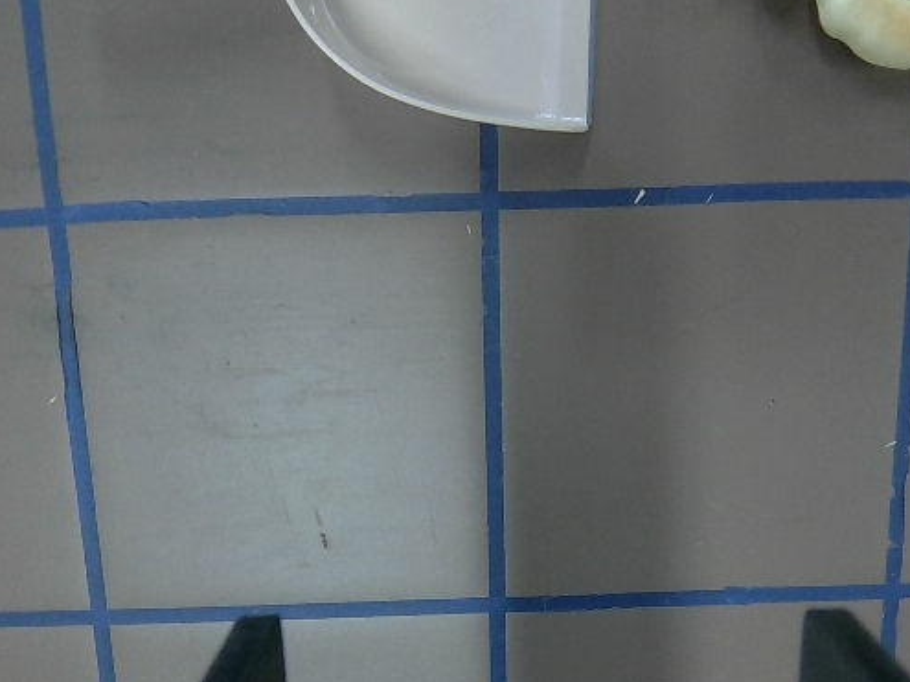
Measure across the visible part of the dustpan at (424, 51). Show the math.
Actual span ≈ 13.9 cm
Edges: (326, 51), (591, 51)
Span in the image = 591 − 326 = 265 px
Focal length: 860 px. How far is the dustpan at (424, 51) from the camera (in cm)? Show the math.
Depth = focal length × actual span / span in the image = 860 × 13.9 / 265 = 45.1 cm
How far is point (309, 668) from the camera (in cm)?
52.4
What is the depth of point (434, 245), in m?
0.48
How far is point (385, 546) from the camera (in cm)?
51.0
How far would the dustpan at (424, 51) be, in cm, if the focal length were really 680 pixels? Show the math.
Depth = focal length × actual span / span in the image = 680 × 13.9 / 265 = 35.7 cm
